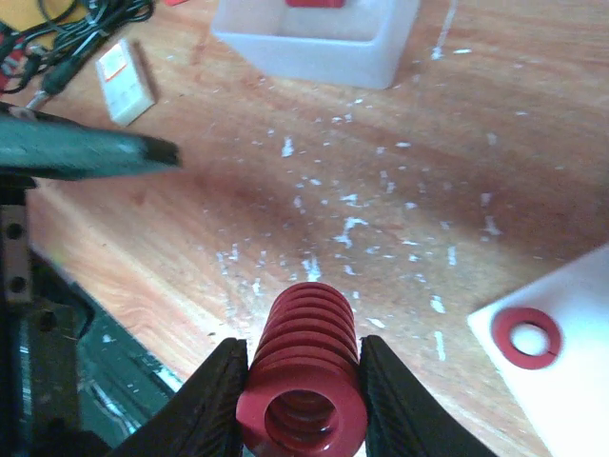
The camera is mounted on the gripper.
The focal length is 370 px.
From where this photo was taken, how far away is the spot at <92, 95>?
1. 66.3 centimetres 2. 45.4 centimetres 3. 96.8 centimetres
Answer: 2
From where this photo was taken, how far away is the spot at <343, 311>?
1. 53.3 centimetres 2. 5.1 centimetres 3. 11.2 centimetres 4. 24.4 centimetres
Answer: 3
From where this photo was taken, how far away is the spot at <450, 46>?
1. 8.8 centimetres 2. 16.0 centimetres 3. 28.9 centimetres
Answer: 3
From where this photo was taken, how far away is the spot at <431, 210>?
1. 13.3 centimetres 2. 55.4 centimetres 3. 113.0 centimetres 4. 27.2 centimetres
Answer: 4
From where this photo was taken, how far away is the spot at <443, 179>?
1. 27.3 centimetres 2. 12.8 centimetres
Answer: 1
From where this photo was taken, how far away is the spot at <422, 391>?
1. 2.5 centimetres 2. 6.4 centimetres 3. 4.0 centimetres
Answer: 2
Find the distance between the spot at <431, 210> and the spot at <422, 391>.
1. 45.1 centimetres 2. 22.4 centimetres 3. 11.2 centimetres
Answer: 2
